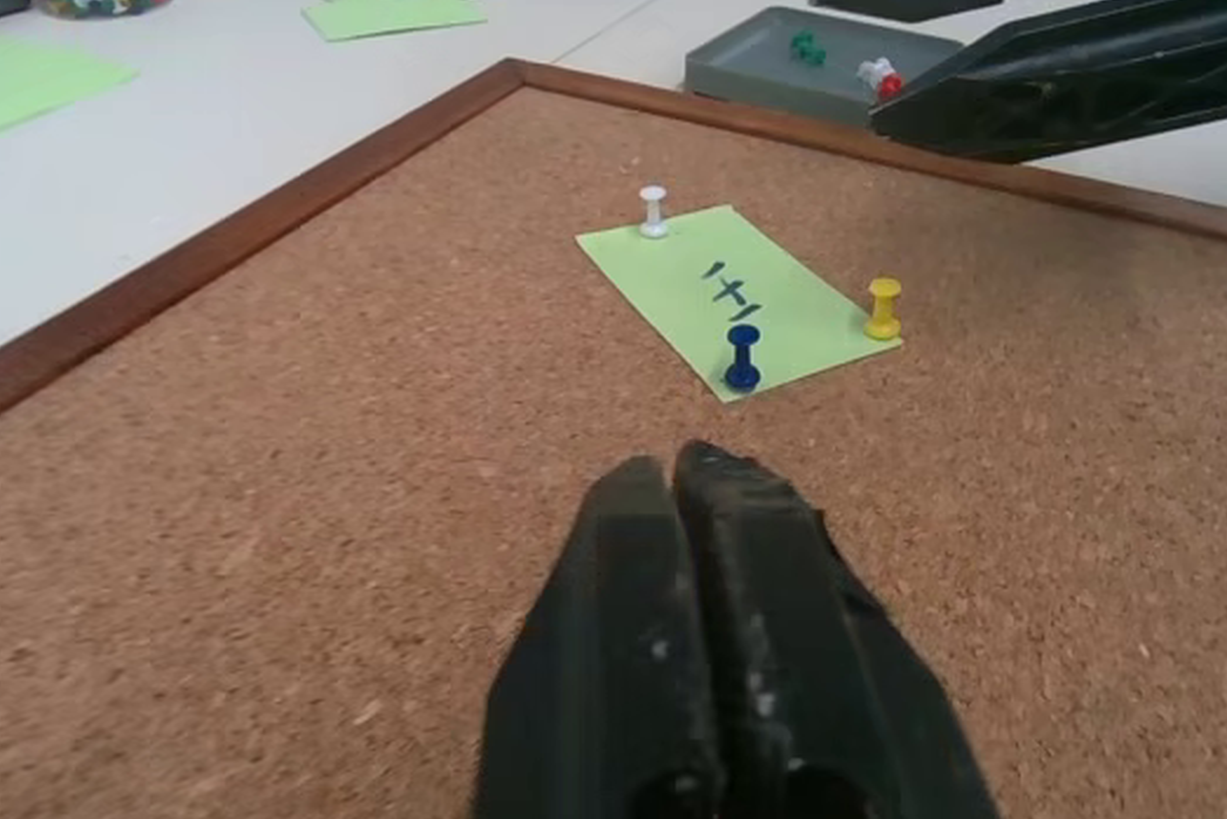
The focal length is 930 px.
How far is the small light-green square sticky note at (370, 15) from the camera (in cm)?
45.0
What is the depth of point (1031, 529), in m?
0.166
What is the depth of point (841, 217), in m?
0.257
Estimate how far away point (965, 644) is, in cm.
14.7
